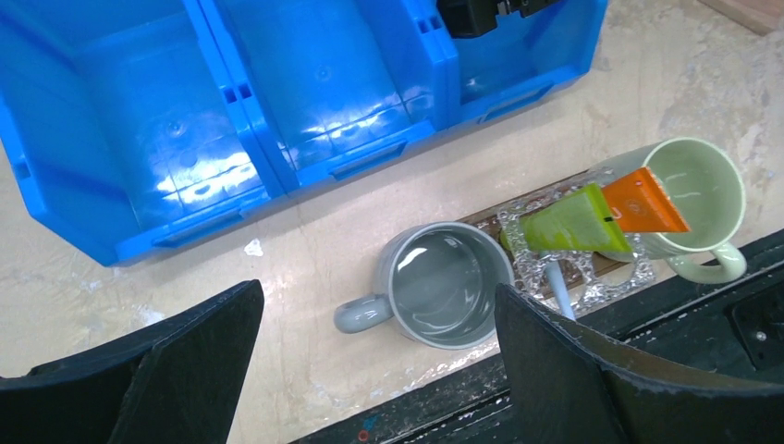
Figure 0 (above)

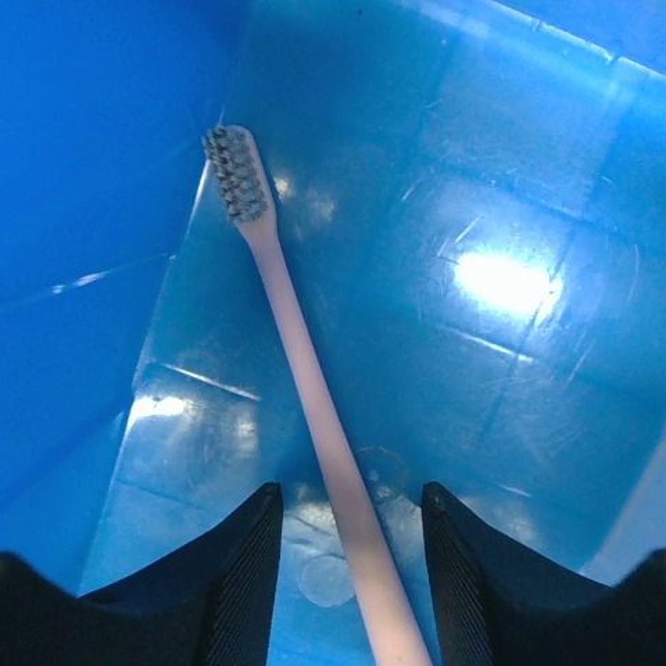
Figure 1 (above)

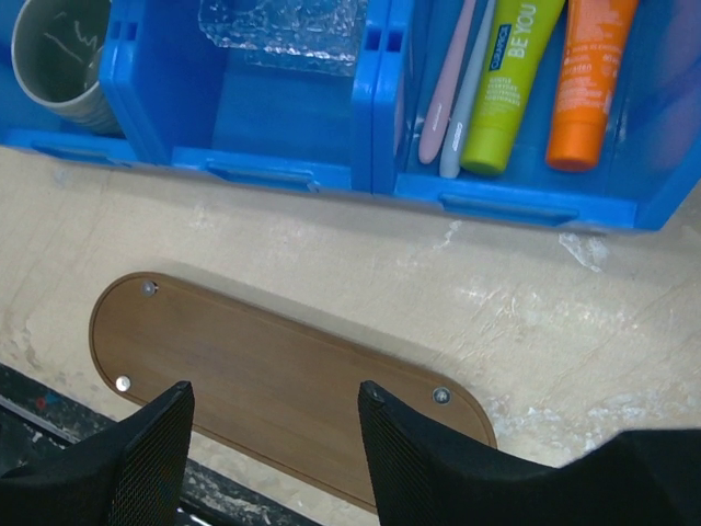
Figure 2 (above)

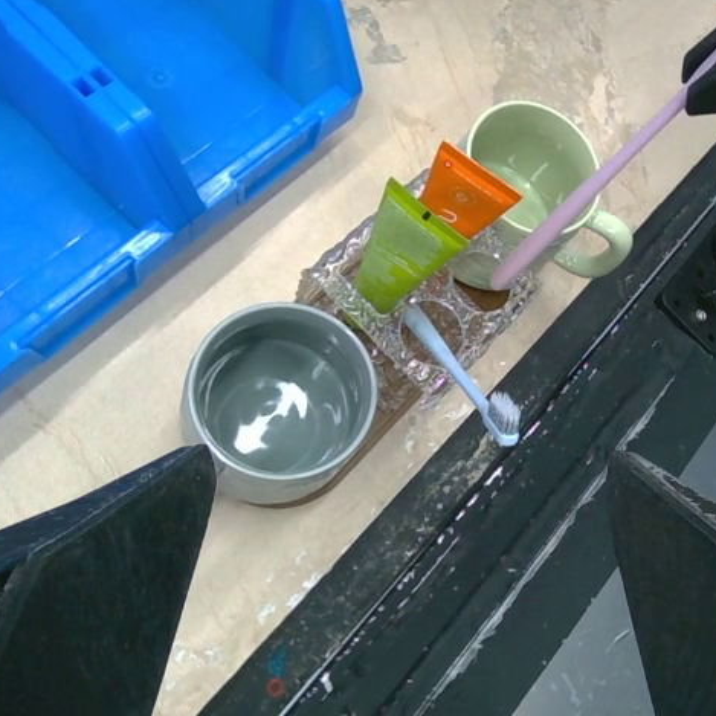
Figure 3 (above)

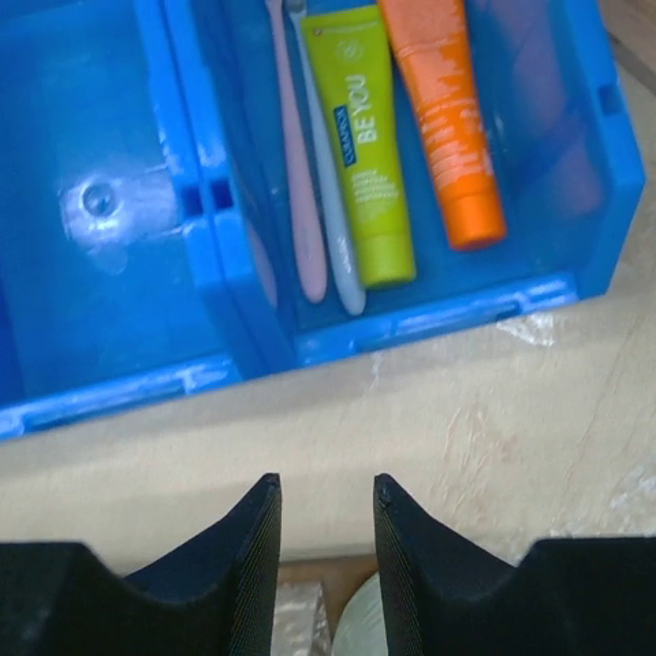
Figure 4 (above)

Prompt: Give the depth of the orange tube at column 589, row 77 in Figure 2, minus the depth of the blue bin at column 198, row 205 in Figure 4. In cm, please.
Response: 7.0 cm.

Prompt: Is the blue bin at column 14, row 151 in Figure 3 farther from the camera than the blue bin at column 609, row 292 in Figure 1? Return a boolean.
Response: True

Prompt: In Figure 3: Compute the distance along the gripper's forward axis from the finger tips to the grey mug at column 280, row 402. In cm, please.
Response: 16.2 cm.

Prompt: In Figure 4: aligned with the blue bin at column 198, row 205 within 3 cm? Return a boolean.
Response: False

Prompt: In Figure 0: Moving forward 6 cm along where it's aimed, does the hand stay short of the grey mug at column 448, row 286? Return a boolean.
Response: True

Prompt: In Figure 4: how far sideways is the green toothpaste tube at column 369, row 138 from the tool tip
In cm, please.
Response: Right 2.1 cm.

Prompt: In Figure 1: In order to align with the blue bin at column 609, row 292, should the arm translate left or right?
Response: Right.

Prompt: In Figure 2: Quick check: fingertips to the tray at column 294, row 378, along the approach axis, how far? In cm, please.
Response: 10.9 cm.

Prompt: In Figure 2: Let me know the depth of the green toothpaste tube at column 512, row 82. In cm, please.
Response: 29.0 cm.

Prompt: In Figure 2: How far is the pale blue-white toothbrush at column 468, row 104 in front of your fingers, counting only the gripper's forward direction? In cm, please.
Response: 21.5 cm.

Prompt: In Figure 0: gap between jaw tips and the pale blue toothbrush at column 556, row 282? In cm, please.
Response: 19.0 cm.

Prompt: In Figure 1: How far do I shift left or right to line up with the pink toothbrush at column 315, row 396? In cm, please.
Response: Left 0.9 cm.

